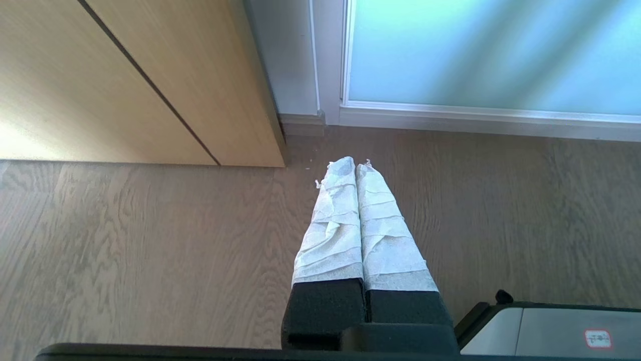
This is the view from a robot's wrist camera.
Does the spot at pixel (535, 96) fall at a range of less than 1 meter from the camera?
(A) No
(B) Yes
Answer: B
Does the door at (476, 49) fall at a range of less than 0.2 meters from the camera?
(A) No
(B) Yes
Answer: A
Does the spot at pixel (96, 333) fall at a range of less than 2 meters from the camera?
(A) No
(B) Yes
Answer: B
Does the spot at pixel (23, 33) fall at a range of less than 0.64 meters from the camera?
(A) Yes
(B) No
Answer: A
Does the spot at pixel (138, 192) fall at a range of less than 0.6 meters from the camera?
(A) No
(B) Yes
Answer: A
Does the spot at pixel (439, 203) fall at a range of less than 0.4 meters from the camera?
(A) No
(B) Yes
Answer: A
